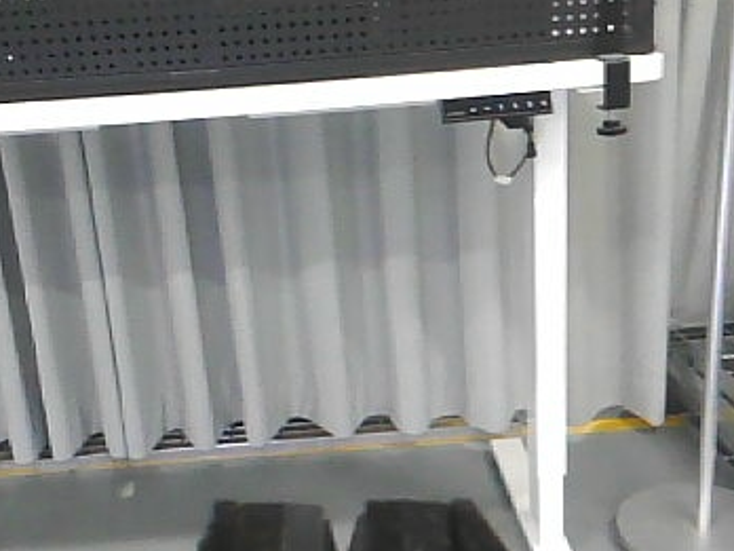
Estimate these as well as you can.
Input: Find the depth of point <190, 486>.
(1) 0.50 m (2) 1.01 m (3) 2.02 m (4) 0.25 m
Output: (3)
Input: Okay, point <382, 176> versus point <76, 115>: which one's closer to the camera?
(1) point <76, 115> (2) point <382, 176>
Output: (1)
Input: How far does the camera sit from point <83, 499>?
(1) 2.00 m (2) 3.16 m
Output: (1)
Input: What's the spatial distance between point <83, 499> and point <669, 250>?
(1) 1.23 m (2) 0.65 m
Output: (1)
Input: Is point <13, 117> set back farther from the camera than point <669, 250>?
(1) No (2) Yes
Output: (1)
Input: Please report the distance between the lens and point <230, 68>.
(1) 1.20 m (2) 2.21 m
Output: (1)
